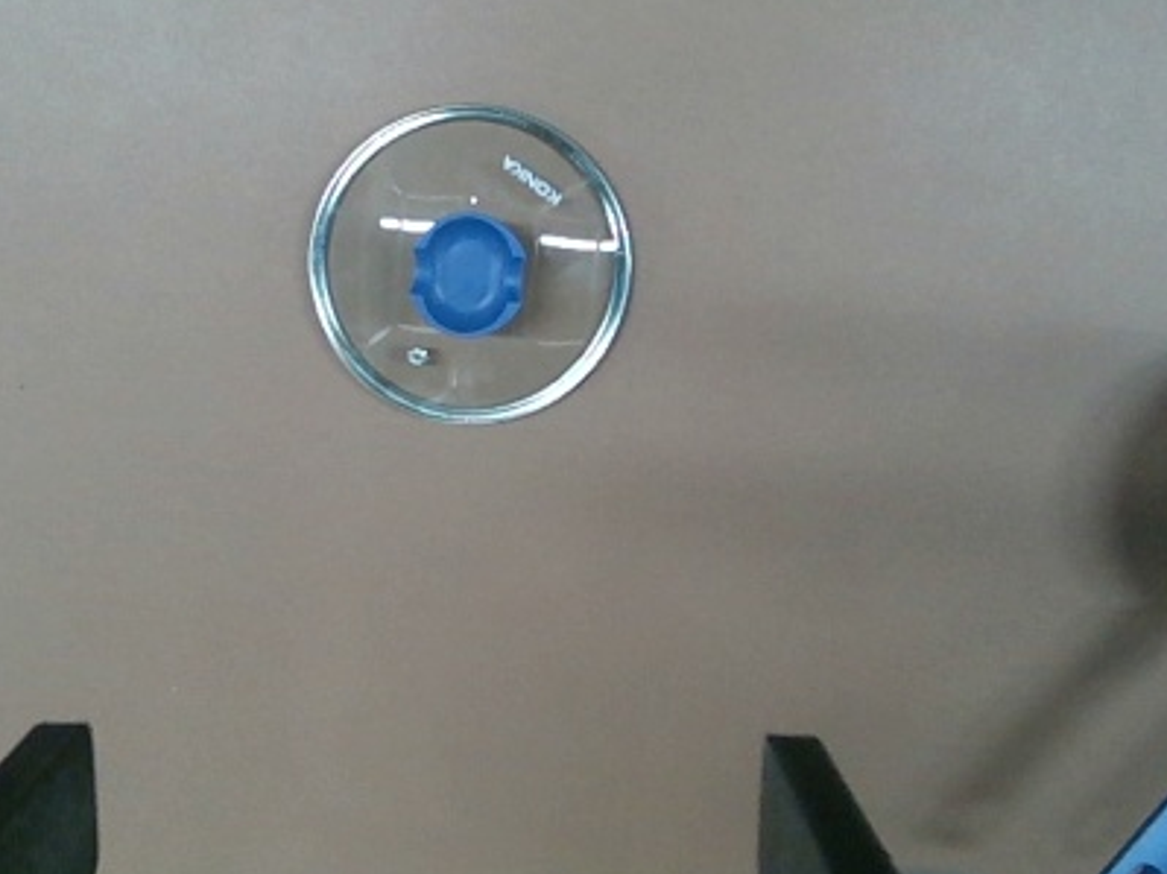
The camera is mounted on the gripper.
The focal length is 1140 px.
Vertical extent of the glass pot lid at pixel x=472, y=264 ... 0.055 meters
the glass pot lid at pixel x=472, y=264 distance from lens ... 0.563 meters
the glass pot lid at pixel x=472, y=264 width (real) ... 0.173 meters
